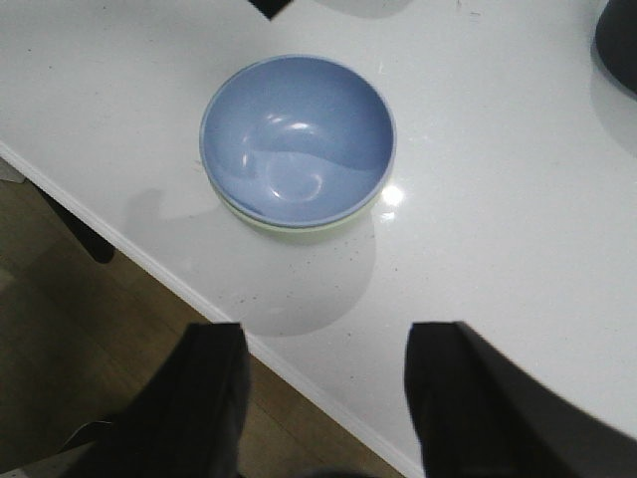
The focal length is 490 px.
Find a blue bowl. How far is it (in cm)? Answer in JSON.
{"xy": [297, 136], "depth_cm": 39.7}
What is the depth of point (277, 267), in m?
0.369
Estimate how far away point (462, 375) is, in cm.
9.4
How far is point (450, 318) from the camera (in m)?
0.347
